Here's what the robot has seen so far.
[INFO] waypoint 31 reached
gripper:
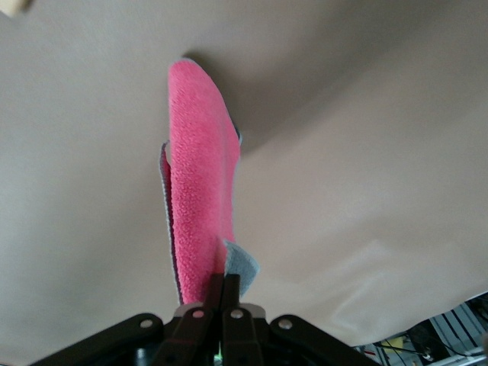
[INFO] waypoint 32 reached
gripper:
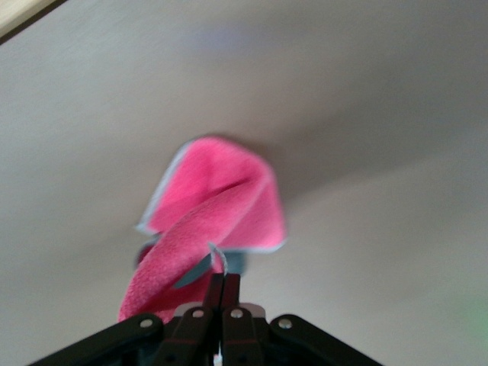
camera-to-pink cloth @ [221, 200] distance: 21.5cm.
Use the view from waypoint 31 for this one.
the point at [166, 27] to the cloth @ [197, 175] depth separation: 9.2cm.
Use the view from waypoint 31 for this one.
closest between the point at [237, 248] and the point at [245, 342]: The point at [245, 342].
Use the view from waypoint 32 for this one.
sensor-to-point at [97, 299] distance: 30.8cm.
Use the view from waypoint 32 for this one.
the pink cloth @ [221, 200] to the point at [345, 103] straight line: 11.6cm.
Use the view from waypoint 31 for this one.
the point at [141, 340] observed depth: 10.3cm.
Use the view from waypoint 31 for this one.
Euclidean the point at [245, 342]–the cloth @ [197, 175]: 11.4cm.
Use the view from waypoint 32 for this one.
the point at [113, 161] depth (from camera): 23.2cm.
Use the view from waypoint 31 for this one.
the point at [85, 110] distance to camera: 32.3cm.
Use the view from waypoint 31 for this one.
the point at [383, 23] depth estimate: 29.0cm.
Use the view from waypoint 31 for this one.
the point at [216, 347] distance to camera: 12.5cm.
